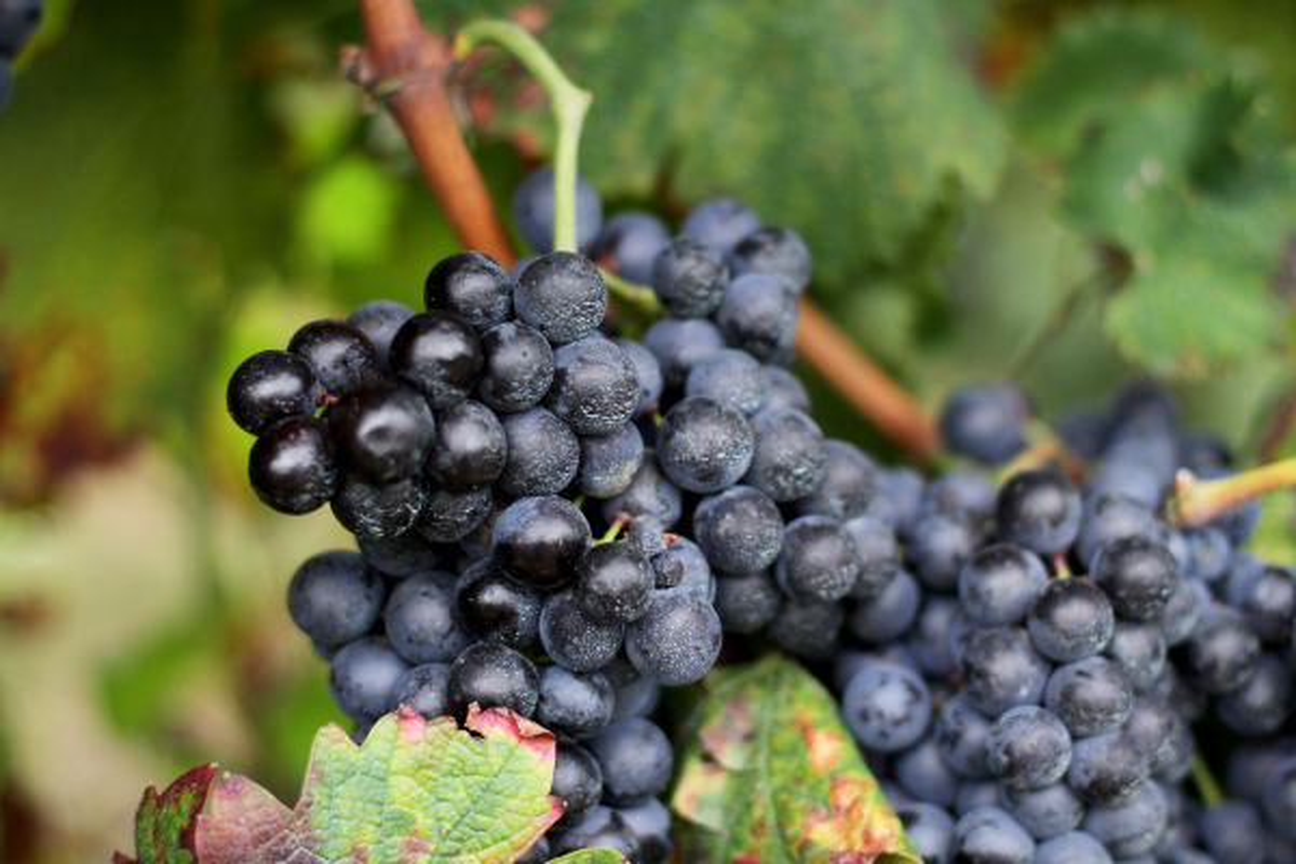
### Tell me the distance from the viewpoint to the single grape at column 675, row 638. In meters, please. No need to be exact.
0.19 m

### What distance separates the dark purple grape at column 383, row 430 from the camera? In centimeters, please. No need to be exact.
17 cm

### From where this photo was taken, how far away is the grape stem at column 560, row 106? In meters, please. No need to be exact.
0.22 m

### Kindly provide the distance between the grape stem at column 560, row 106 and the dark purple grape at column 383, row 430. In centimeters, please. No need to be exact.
7 cm

